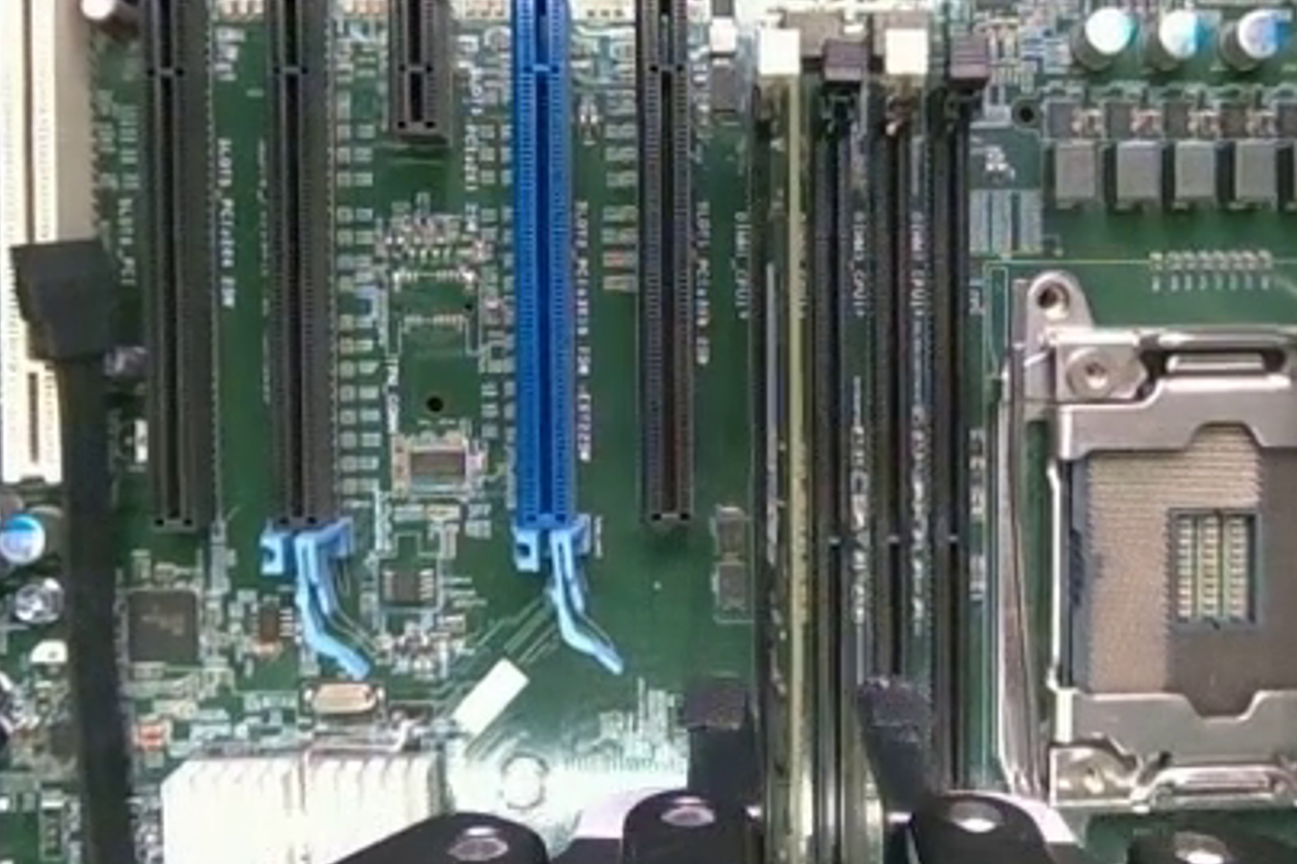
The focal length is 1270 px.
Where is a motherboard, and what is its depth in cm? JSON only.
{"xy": [707, 223], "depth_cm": 21.8}
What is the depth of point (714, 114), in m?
0.217
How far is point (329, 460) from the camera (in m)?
0.213
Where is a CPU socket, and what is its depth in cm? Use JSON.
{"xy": [1231, 521], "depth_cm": 22.0}
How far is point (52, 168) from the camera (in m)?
0.200
